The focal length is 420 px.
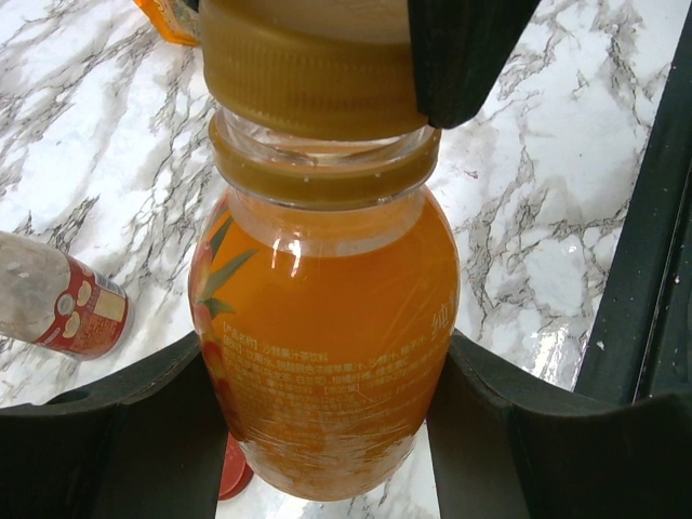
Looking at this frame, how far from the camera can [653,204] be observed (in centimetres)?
29.9

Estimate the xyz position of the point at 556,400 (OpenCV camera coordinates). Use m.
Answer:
(0.035, 0.023, 0.071)

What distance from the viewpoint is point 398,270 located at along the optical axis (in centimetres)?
7.5

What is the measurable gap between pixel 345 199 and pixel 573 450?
4.4 centimetres

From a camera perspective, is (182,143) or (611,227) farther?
(182,143)

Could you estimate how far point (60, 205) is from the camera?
34.5cm

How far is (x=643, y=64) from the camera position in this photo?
1.146ft

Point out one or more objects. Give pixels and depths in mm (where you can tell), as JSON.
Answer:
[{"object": "orange cap", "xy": [308, 76], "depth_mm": 52}, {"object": "red cap", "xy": [233, 476], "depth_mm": 239}, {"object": "orange juice bottle", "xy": [324, 314], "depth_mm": 72}, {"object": "clear bottle", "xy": [54, 308]}]

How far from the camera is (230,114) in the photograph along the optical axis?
0.061m

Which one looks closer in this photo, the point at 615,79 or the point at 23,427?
the point at 23,427

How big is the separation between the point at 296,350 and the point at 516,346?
0.732ft

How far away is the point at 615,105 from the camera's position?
1.096 ft

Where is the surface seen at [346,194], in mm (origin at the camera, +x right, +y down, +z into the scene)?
(0, -10, 62)

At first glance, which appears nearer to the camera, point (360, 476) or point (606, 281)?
point (360, 476)

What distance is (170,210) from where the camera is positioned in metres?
0.332

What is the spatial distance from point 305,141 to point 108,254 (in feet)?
1.038

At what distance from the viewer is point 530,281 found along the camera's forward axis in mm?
280

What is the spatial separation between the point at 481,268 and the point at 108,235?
0.924 ft
